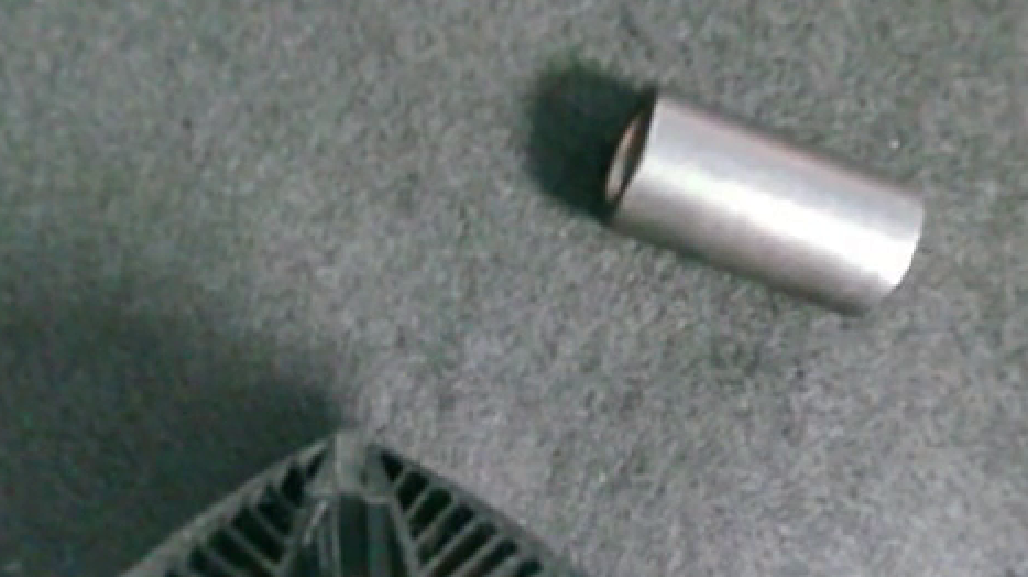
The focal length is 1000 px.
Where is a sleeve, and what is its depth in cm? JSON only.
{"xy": [764, 201], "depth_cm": 11.7}
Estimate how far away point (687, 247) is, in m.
0.122
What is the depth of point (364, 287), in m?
0.127
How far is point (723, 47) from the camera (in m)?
0.128
